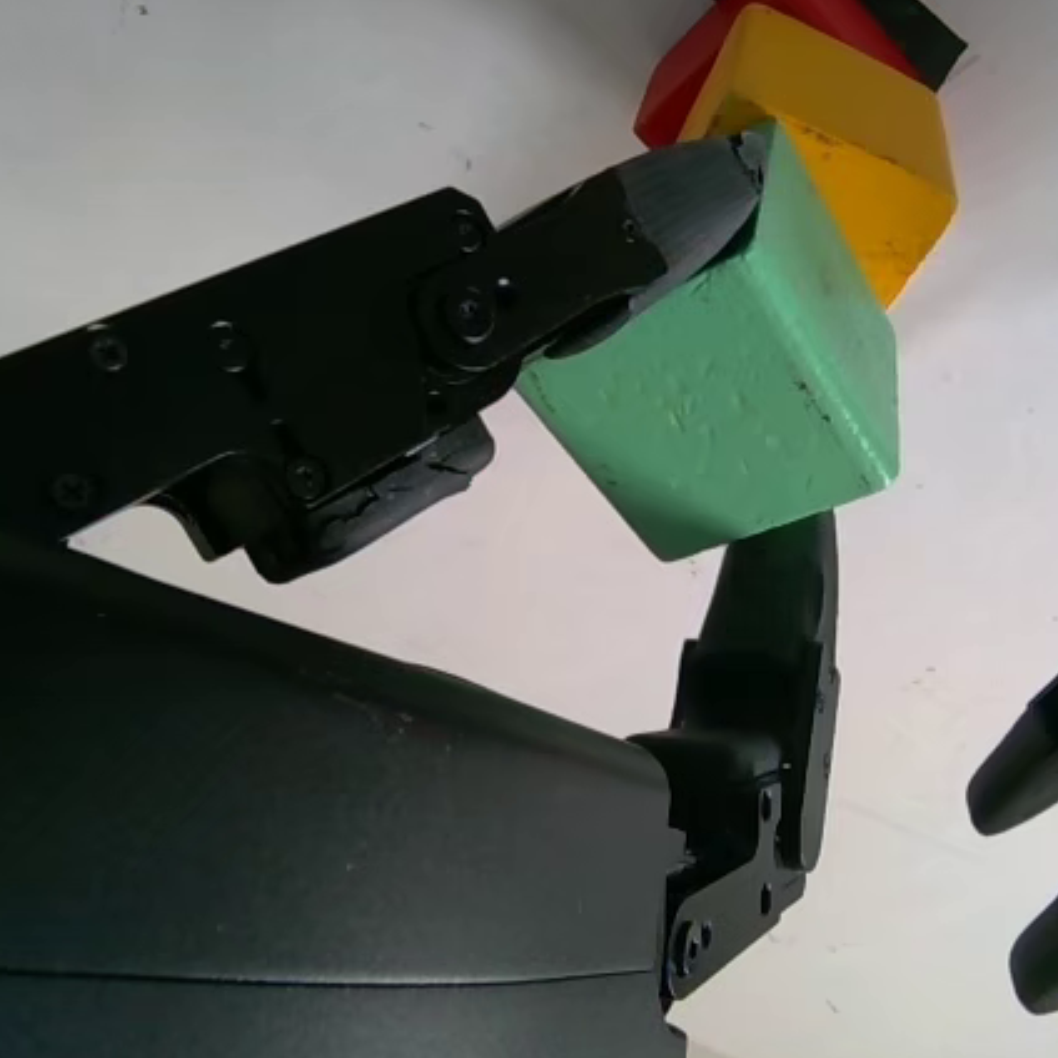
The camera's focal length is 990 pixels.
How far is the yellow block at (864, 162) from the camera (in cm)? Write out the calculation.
True size ≈ 5.2 cm
Endpoints: (725, 47), (944, 229)
Apparent size = sqrt((944 - 725)^2 + (229 - 47)^2) = 285 px
Depth = focal length * true size / apparent size = 990 * 5.2 / 285 = 18.1 cm
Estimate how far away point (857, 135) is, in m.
0.171
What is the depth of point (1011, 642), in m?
0.376
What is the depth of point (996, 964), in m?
0.537
